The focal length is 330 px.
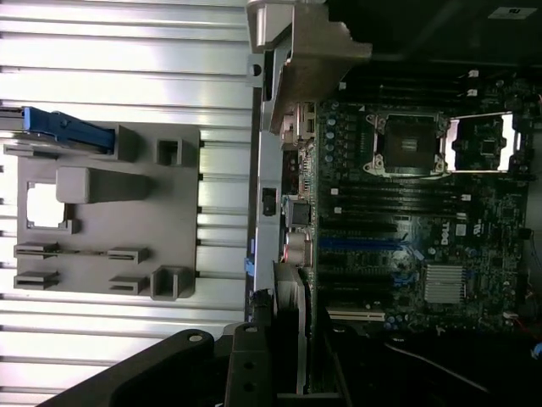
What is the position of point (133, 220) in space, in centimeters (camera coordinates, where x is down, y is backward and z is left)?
(1.6, -39.9, 16.4)

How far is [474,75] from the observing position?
355 mm

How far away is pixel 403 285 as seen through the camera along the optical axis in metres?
0.39

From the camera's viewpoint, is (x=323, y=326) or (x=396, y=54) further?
(x=396, y=54)

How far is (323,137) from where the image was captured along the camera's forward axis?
1.234 ft

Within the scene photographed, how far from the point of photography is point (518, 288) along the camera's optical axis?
386 millimetres

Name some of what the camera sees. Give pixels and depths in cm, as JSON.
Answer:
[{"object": "gpu", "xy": [292, 326], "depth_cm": 12.2}]

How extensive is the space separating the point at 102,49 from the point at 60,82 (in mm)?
65

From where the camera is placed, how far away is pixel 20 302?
1.359 feet

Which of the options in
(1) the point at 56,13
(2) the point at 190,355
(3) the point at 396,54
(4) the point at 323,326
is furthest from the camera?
(1) the point at 56,13

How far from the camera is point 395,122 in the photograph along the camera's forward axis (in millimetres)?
374

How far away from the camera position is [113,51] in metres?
0.39

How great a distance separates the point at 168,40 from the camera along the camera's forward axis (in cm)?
39.1

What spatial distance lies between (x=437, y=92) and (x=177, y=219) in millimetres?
332

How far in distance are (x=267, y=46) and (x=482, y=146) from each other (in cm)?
28.5

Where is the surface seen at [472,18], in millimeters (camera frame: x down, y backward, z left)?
(-158, -276, -170)

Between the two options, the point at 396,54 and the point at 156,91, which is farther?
the point at 156,91
